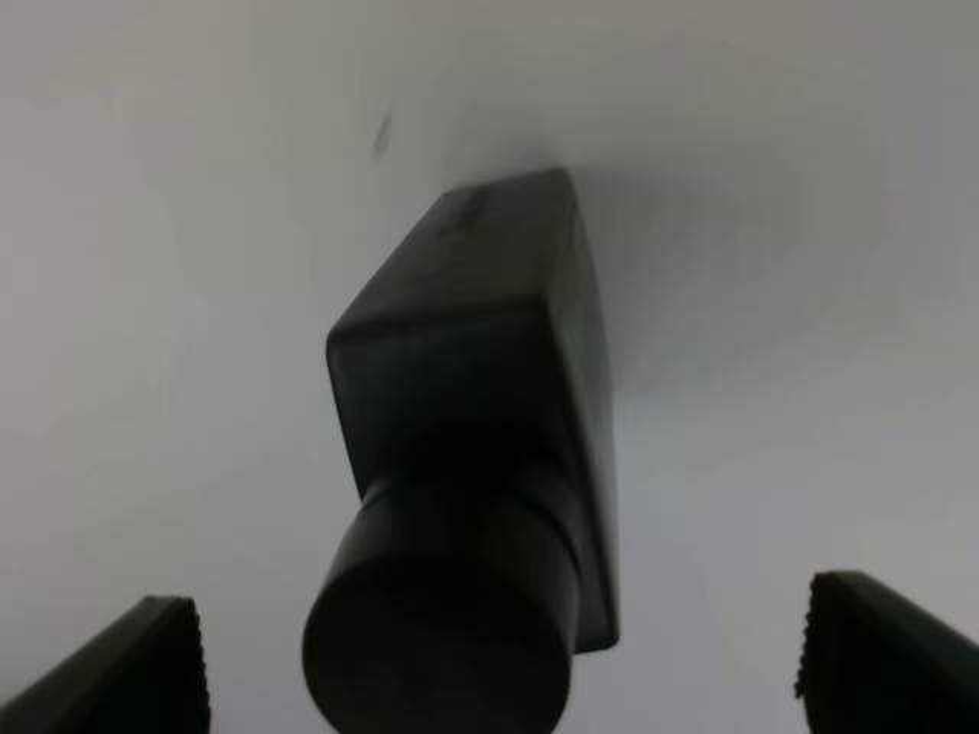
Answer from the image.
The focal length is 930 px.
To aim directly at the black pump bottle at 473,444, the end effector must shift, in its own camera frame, up.
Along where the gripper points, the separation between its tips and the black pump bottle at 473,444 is 1cm.
